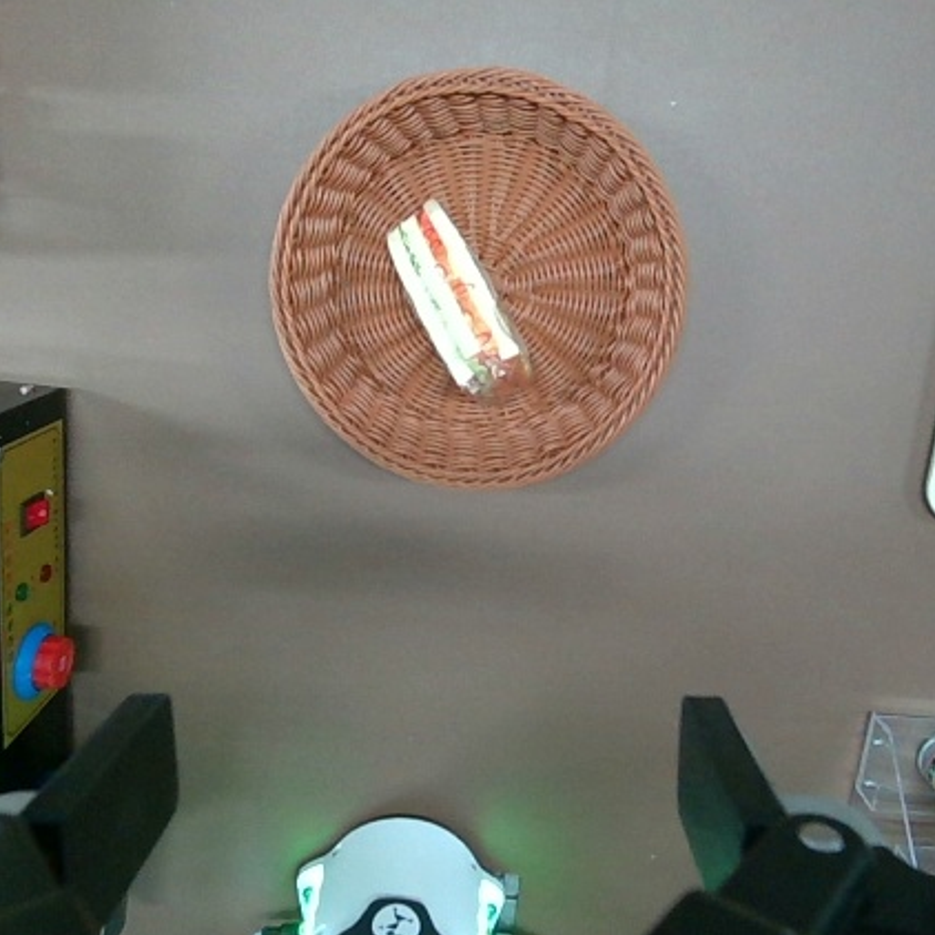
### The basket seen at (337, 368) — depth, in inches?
25.2

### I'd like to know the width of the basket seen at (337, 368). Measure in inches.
11.4

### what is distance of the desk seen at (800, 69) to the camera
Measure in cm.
62.4

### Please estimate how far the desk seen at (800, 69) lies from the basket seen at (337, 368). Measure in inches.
15.9

